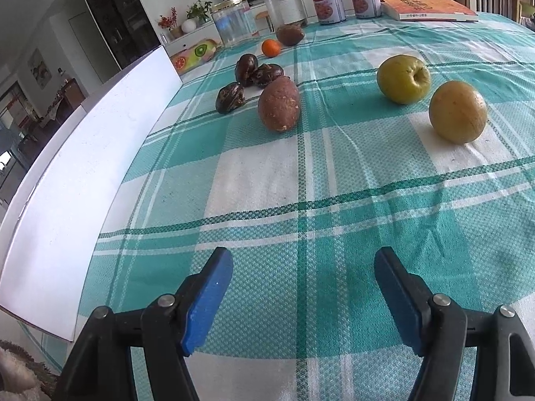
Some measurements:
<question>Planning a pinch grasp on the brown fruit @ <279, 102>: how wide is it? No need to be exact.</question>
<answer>The brown fruit @ <279, 102>: about 4 cm.</answer>
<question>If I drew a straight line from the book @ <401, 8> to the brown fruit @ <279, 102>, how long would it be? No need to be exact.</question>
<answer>roughly 42 cm</answer>
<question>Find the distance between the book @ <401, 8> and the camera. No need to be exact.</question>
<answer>The depth is 39 cm.</answer>
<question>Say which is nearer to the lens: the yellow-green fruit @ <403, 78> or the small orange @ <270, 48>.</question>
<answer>The yellow-green fruit sits closer.</answer>
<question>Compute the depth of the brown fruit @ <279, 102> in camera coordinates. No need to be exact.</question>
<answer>That's 20 cm.</answer>
